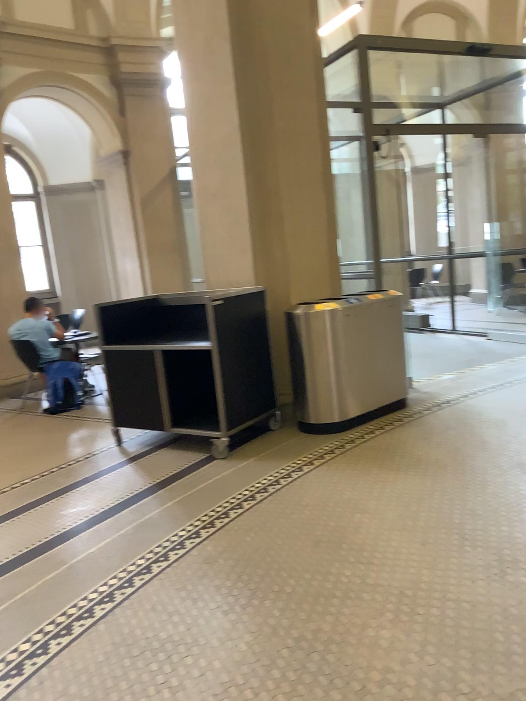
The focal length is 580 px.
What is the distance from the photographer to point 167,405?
4930mm

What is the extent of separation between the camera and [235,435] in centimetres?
451

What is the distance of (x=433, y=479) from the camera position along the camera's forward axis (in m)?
3.47

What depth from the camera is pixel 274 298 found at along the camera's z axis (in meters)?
4.96

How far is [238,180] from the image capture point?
4.79 metres

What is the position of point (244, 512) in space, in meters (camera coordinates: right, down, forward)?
(-0.11, 0.92, 3.30)

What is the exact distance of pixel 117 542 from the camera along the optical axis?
121 inches

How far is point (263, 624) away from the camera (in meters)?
2.27

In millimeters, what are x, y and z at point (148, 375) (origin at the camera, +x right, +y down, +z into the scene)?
(-985, 227, 4949)

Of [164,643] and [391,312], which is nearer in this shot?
[164,643]

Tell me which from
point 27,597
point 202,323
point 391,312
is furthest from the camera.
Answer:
point 391,312

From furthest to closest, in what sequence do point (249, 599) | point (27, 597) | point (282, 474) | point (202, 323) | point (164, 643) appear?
point (202, 323)
point (282, 474)
point (27, 597)
point (249, 599)
point (164, 643)

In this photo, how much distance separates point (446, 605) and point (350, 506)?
985mm

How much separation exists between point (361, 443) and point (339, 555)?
159 cm

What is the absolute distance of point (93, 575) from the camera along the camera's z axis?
277 centimetres

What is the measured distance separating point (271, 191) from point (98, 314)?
1756mm

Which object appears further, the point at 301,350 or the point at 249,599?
the point at 301,350

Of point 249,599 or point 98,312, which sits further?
point 98,312

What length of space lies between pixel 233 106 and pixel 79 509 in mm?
3295

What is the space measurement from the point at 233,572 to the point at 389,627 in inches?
30.7

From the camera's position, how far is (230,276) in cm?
493

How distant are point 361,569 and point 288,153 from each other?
352 centimetres

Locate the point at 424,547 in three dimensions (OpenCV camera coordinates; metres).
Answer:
(0.74, 0.92, 2.70)
